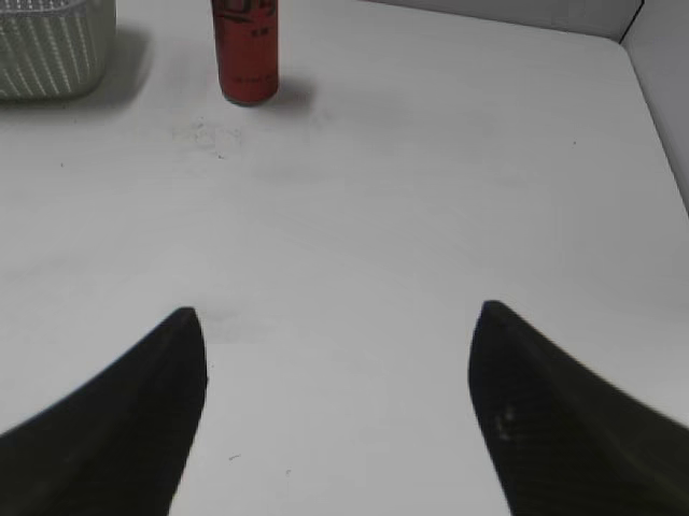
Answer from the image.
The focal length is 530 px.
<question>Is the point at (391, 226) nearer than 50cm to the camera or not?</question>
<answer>Yes.</answer>
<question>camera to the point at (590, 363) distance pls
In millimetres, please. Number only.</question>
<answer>359</answer>
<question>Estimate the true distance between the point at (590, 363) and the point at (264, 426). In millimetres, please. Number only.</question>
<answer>220</answer>
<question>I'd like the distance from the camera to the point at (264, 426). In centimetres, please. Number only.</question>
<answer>31.6</answer>
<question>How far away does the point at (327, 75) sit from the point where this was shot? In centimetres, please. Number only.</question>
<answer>53.0</answer>
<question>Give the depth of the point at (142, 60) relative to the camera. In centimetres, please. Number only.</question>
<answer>51.9</answer>
